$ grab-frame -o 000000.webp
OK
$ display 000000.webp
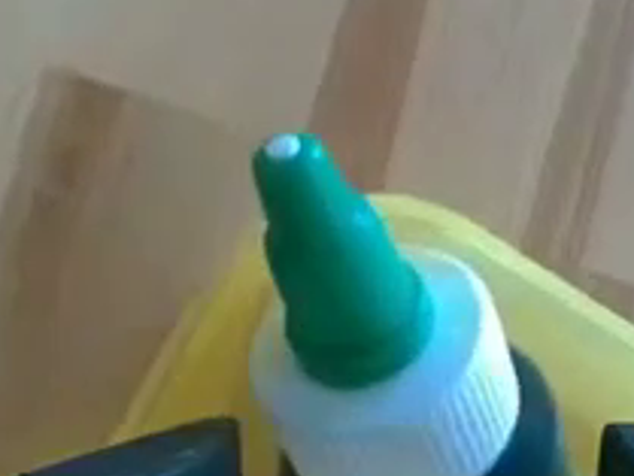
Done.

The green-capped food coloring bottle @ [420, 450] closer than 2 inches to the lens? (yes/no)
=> No
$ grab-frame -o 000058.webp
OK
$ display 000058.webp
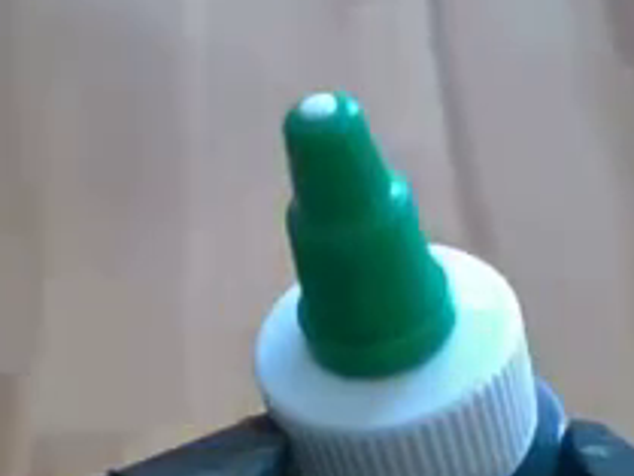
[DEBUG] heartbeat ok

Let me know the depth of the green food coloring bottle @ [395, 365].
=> 3.4 inches
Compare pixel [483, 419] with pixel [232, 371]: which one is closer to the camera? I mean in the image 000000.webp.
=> Pixel [483, 419]
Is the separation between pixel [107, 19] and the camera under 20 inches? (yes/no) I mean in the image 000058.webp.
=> Yes
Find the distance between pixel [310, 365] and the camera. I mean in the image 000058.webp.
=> 3.6 inches
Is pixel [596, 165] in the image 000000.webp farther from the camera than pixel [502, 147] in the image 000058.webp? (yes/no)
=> No
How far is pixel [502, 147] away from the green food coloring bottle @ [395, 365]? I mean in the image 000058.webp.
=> 10.0 inches
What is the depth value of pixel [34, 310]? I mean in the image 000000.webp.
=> 6.2 inches
